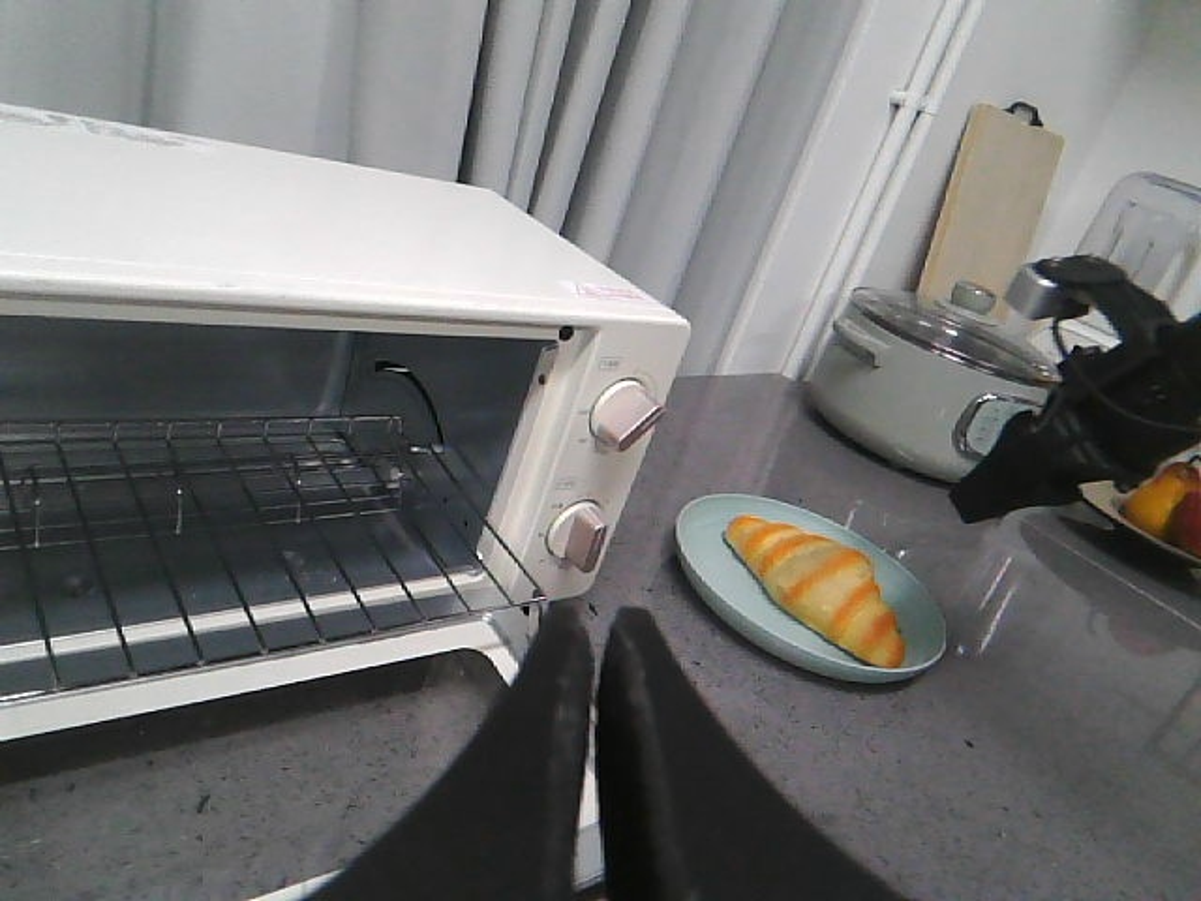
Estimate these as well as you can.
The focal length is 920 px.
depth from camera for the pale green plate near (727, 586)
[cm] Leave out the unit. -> 63.0
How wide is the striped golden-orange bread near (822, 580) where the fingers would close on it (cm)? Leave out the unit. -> 6.0
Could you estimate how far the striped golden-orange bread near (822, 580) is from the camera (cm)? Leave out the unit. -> 61.7
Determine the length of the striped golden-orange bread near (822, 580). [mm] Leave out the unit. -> 136
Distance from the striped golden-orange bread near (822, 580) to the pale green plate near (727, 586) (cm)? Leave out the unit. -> 6.3
